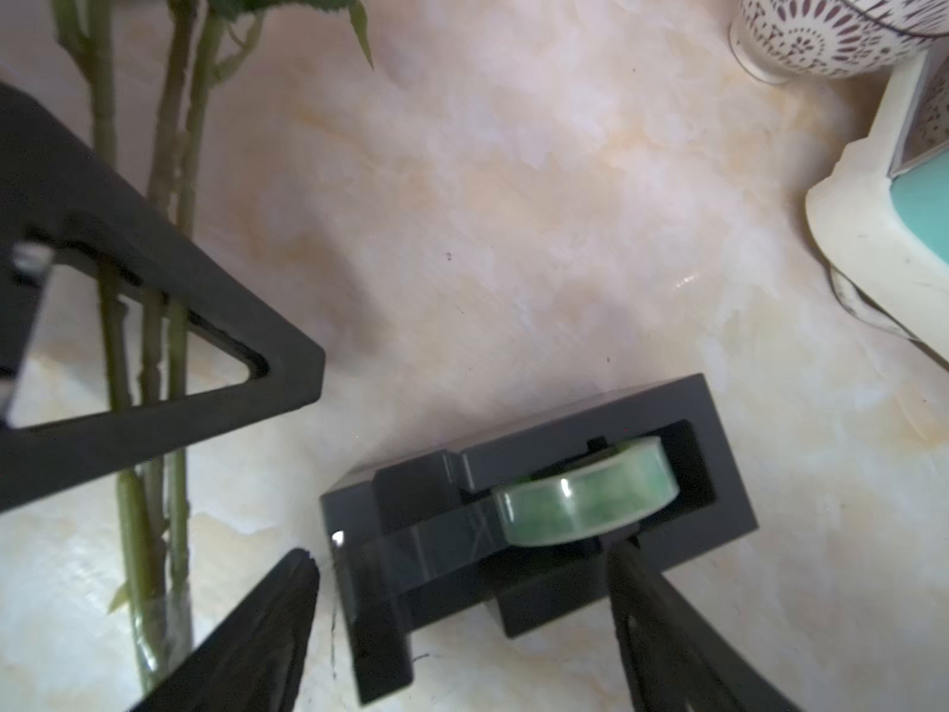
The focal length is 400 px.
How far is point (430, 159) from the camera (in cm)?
18.4
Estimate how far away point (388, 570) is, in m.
0.094
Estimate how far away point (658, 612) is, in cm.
7.3
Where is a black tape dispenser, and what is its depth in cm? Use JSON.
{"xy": [535, 541], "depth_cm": 9.9}
